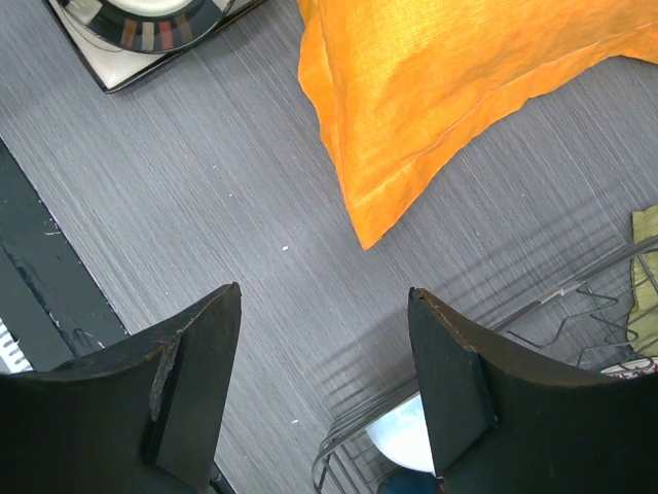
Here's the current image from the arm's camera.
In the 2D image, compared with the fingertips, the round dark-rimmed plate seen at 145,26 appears higher.
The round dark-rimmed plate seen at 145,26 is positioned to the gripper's left.
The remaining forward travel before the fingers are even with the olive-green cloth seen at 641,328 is 12.3 cm.
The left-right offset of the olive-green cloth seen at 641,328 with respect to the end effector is 32.9 cm to the right.
